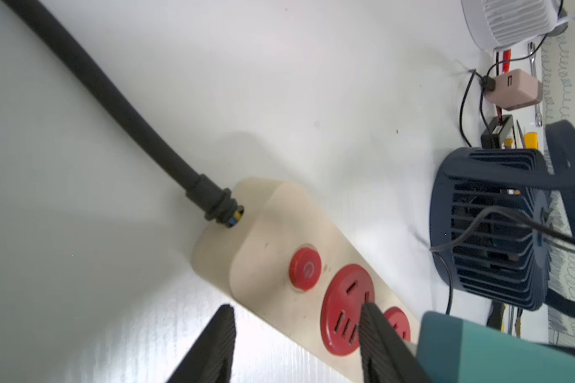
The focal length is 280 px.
Q: Which side edge, right or left, could the pink adapter reach only after the longer sideways trip?
A. left B. right
A: A
Q: Which gripper side, right or left, should face the dark blue fan for a sideways push, as the camera sees it?
A. left B. right
A: B
Q: If the camera image were mistakenly flipped horizontally, would the dark blue fan appear to the right or left of the gripper?
A. left B. right
A: A
Q: Which of the dark blue fan or the pink adapter would a wiper moving downward from the image's top border reach sooner?
A. the dark blue fan B. the pink adapter
A: B
Q: If depth is the z coordinate along the optical axis, pointing away from the lens, is the depth of the pink adapter higher than that of the dark blue fan?
A. yes B. no
A: A
Q: Drag the pink adapter horizontally toward the nearest side edge of the frame. Which of its sides is at the front, right or left?
A. left B. right
A: B
